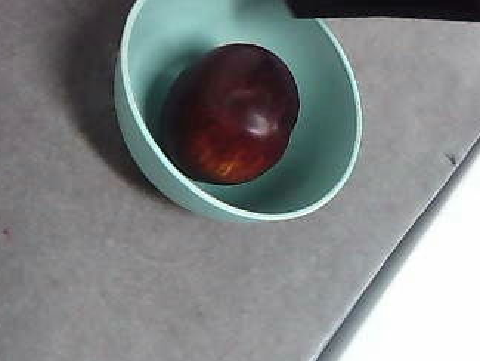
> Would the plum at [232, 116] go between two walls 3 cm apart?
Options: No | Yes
No
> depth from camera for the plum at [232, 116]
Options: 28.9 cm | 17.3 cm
28.9 cm
